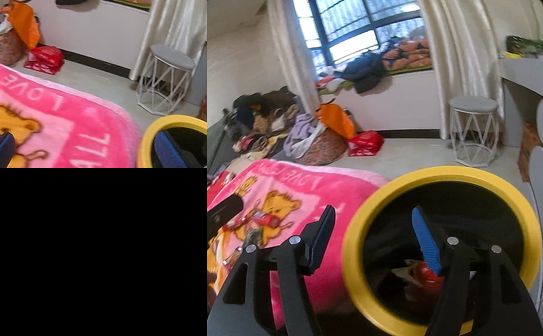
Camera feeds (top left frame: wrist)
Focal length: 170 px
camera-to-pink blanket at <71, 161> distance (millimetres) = 238
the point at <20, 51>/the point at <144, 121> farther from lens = point at <20, 51>
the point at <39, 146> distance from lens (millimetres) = 246
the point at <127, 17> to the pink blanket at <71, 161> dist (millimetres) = 1322
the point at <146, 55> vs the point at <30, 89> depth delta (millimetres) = 879
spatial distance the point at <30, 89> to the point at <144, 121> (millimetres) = 951
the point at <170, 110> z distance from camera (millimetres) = 1240
